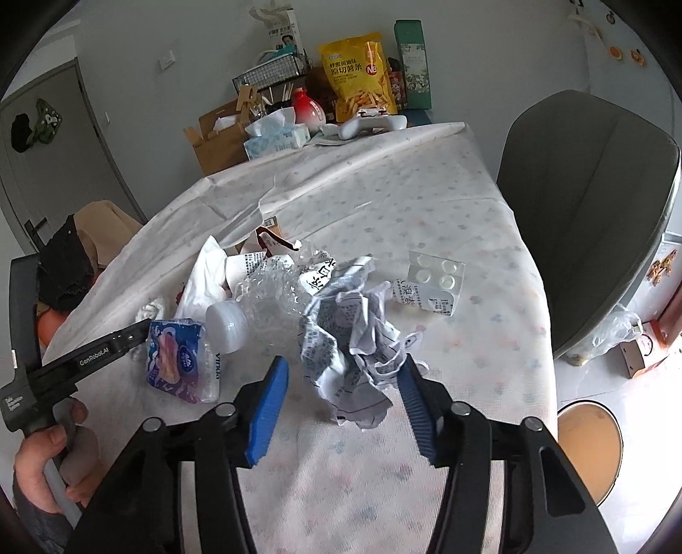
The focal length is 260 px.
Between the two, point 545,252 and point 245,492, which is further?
point 545,252

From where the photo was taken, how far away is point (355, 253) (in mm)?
223

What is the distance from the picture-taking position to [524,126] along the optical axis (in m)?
0.404

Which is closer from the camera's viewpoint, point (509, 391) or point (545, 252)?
point (509, 391)

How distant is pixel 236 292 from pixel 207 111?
3.888 feet

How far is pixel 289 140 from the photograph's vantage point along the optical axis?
494 millimetres

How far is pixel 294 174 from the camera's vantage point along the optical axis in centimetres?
36.7

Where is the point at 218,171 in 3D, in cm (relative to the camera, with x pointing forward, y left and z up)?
(60.2, 33.5, 32.9)

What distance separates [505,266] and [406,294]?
0.089m

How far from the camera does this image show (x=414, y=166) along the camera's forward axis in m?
0.332

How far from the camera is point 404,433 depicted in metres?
0.118

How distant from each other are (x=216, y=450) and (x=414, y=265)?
0.569 feet

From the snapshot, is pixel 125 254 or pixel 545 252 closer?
pixel 125 254

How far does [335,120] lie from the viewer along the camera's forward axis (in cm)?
71.6

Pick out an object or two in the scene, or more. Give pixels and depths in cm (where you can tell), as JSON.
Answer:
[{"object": "blister pack", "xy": [435, 273], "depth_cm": 18.3}, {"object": "crushed clear bottle", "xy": [272, 298]}, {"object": "crumpled printed paper", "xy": [354, 337], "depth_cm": 10.5}]

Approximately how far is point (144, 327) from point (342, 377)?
0.645 ft

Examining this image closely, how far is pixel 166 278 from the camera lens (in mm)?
280

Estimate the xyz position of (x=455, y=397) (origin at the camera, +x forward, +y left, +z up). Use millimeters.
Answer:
(124, -62, -57)
